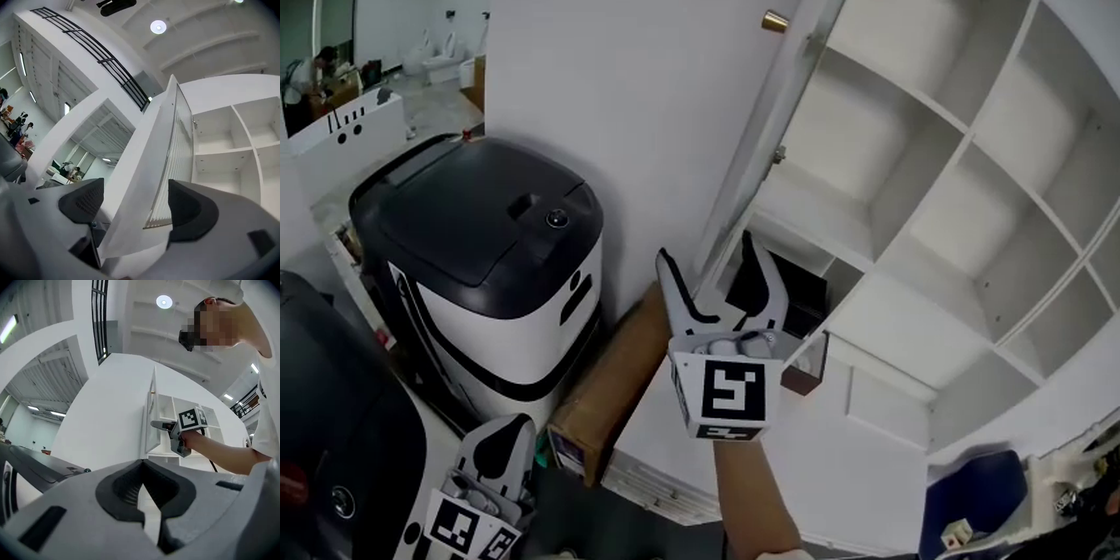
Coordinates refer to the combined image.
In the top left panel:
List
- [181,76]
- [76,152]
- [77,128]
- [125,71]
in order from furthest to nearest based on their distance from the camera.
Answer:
[76,152], [181,76], [125,71], [77,128]

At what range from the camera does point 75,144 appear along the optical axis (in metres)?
5.05

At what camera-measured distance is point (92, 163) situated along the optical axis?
5.73 meters

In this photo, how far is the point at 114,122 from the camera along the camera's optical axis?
2.13 m

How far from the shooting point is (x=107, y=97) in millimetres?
1226

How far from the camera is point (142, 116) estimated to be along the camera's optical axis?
71.70 inches

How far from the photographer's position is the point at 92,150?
209.06 inches

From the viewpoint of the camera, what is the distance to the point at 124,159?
1.17m

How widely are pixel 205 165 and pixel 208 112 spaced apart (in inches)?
13.21

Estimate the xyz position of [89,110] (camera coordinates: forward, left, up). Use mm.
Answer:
(1006, 699, 414)

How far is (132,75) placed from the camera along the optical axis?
2.36 meters

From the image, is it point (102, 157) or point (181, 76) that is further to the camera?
point (102, 157)

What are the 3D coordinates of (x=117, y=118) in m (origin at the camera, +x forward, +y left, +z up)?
(1.574, 0.449, 0.432)

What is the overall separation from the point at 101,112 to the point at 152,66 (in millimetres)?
3084

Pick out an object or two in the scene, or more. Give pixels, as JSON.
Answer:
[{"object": "door", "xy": [140, 164]}]

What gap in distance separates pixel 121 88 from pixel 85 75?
28.67 inches

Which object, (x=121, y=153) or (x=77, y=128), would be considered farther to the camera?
(x=121, y=153)

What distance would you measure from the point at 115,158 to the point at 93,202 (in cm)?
491.4
